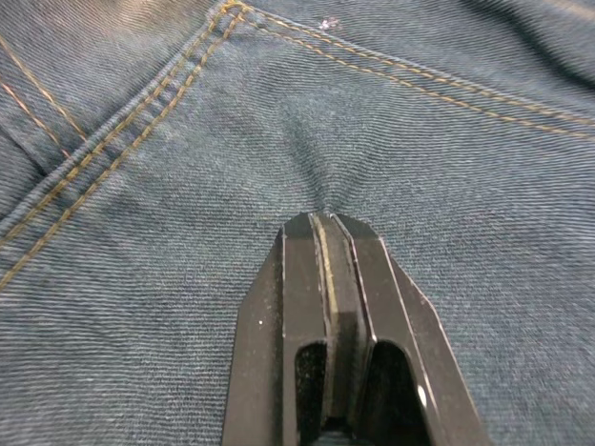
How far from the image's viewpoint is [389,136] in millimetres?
109

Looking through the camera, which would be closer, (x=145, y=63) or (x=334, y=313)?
(x=334, y=313)

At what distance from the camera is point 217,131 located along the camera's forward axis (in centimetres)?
11.0

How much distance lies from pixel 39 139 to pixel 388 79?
0.103 metres

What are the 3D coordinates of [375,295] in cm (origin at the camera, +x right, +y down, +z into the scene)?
(1.3, 1.2, 6.1)

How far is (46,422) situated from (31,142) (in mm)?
68

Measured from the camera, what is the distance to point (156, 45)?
0.392 ft

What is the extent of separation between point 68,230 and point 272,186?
5.3 centimetres

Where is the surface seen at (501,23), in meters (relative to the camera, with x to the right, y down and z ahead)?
(0.066, -0.065, 0.120)

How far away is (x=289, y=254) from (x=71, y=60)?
95mm

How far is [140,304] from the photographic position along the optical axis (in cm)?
9.0

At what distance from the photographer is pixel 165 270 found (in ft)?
0.311

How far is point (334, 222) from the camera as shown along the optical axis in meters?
0.078

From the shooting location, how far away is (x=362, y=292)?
6.2 cm

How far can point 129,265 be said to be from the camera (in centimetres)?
9.4

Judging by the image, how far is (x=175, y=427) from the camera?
78mm

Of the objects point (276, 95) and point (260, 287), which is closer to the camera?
point (260, 287)

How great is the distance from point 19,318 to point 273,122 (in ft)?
0.265

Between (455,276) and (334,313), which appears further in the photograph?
(455,276)

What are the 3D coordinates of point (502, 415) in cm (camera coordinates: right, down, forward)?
(4.2, 4.0, 7.6)

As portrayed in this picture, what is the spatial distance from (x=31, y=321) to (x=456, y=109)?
0.127 meters
